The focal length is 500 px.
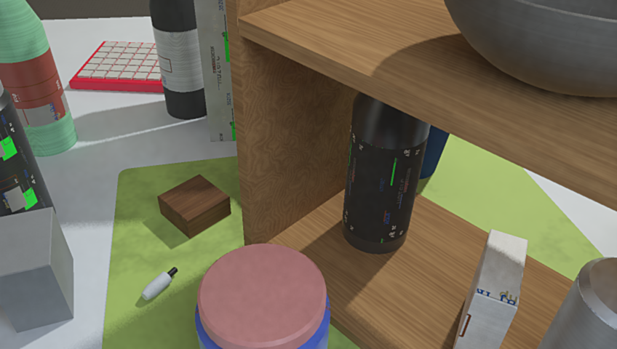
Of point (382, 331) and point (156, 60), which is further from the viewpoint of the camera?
point (156, 60)

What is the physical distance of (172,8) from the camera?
54.2 cm

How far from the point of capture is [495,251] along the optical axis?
34.3 cm

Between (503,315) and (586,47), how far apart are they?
0.609ft

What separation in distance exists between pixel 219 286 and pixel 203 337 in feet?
0.101

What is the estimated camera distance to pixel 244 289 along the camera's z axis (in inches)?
12.11

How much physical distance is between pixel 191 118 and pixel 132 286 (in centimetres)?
26.4

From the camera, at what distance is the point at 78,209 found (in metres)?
0.498

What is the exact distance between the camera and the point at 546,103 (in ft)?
0.780

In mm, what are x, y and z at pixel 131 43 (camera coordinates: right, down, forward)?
(-269, -198, 759)

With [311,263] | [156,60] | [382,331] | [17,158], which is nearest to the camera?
[311,263]

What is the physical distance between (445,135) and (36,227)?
0.381m

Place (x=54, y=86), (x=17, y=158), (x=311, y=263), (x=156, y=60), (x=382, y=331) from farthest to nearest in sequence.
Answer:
(x=156, y=60) → (x=54, y=86) → (x=17, y=158) → (x=382, y=331) → (x=311, y=263)

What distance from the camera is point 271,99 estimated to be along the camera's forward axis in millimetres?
369

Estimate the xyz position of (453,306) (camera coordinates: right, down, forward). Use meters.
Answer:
(0.117, 0.107, 0.404)

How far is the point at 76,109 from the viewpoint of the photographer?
64.2 cm

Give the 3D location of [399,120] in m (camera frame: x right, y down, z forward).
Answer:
(0.066, -0.039, 0.360)

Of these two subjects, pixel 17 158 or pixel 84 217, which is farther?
pixel 84 217

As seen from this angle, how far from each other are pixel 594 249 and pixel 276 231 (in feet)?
0.987

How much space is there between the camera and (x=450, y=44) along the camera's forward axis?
0.943ft

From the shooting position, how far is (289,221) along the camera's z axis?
1.527 feet

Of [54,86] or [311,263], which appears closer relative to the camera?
[311,263]

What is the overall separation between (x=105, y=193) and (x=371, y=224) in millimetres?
280
